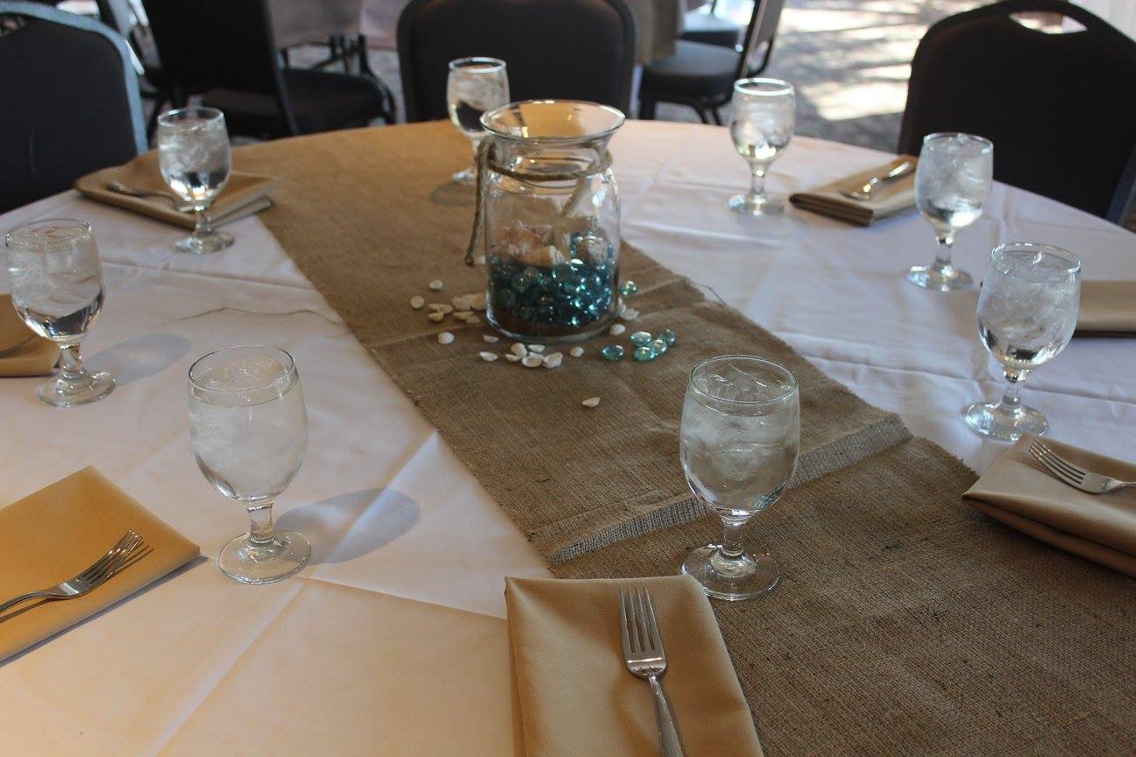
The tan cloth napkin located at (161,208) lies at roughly 164 cm from the camera.
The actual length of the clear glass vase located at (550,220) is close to 22 cm.
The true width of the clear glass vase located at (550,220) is 13 cm.
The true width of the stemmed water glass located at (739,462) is 8 cm.
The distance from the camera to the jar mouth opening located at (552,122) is 142 cm.
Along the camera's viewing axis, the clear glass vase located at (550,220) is 137 cm out.
